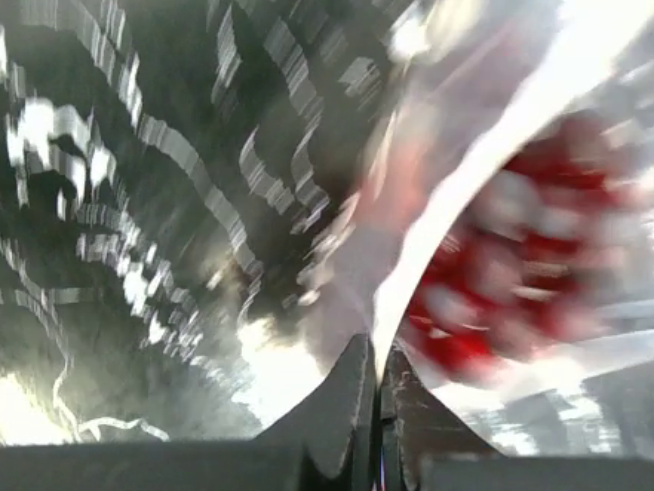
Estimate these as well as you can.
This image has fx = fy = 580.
- viewer distance to the spot at (80, 218): 282 mm
- range to the spot at (215, 282): 299 mm
- the spot at (631, 89) distance from viewpoint: 382 mm
- the spot at (36, 193) depth estimate: 277 mm
- sensor-to-spot at (227, 150) distance: 301 mm
